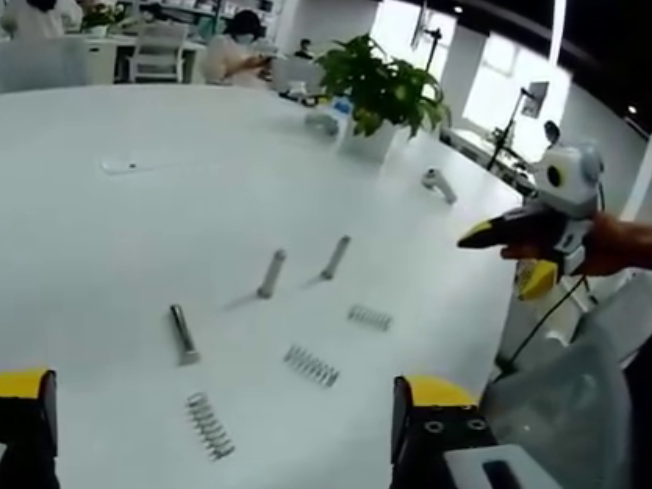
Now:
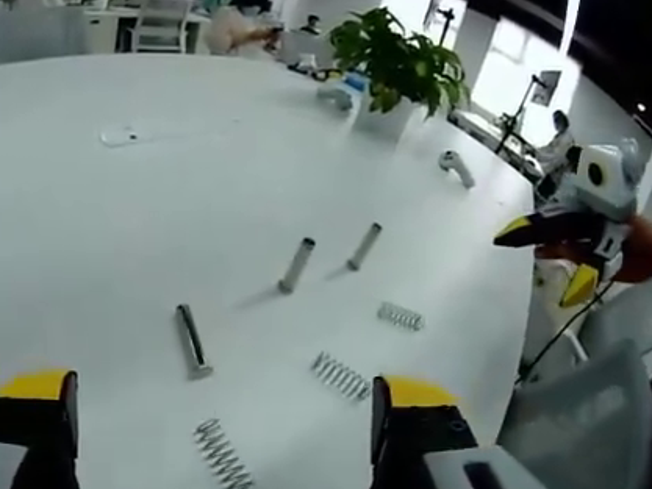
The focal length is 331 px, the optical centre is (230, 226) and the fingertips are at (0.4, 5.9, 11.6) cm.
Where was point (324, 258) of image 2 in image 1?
[301, 270]
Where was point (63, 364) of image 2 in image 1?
[48, 363]
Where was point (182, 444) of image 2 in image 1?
[172, 417]
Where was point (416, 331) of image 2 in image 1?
[386, 330]
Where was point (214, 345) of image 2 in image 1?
[203, 338]
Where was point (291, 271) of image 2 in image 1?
[267, 279]
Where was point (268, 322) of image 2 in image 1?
[248, 322]
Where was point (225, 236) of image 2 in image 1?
[213, 251]
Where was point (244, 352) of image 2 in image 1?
[228, 345]
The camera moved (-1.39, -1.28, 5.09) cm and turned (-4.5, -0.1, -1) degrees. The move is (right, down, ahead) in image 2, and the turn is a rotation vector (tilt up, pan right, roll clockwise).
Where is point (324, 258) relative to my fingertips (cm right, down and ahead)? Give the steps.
In image 1: (301, 270)
Lens distortion: too large to triangulate
Depth by eye ≈ 34.6 cm
Right of the camera ≈ 10.1 cm
Down from the camera ≈ 3.4 cm
Offset = (right, down, depth) - fingertips = (10.1, 3.4, 34.6) - (0.4, 5.9, 11.6) = (9.7, -2.5, 23.0) cm
Is that point where the fingertips would close? no
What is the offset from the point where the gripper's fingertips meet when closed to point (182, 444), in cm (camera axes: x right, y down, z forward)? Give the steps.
In image 1: (172, 417)
Lens distortion: too large to triangulate
Depth by eye ≈ 17.3 cm
Right of the camera ≈ -3.0 cm
Down from the camera ≈ 13.6 cm
Offset = (right, down, depth) - fingertips = (-3.0, 13.6, 17.3) - (0.4, 5.9, 11.6) = (-3.4, 7.7, 5.7) cm
Is that point where the fingertips would close? no
